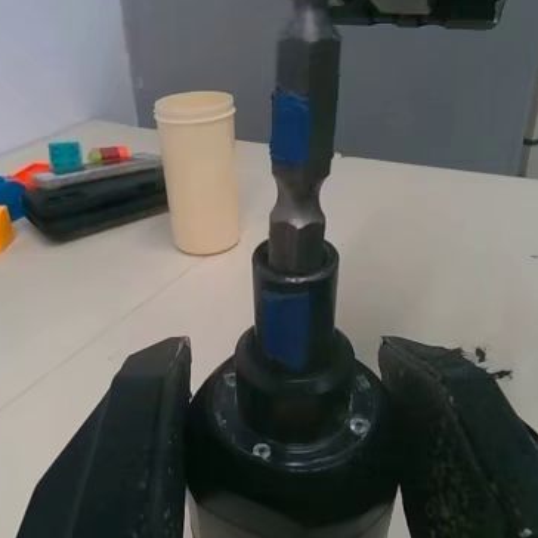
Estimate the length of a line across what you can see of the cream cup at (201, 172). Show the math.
Actual span ≈ 5.5 cm
Endpoints: (165, 175), (237, 171)
Span in the image = √((237 − 165)² + (175 − 171)²) = 72 px
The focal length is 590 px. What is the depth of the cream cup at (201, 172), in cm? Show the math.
Distance = focal length × actual span ÷ span in the image = 590 × 5.5 ÷ 72 = 45.1 cm
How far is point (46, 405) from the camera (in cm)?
32.7
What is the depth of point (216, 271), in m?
0.451
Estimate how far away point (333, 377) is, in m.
0.074
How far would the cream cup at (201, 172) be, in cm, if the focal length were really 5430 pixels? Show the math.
Distance = focal length × actual span ÷ span in the image = 5430 × 5.5 ÷ 72 = 414.8 cm
